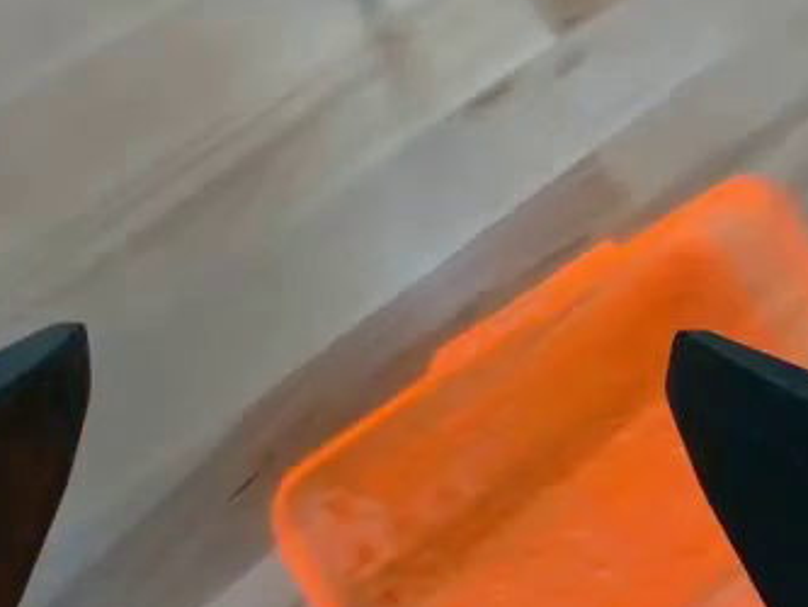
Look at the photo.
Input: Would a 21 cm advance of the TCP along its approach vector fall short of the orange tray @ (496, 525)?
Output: No
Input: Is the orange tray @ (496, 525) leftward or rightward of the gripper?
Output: Right
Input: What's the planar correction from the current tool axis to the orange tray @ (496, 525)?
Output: Right by 4.9 cm / down by 13.4 cm
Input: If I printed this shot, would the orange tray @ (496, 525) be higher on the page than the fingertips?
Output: No
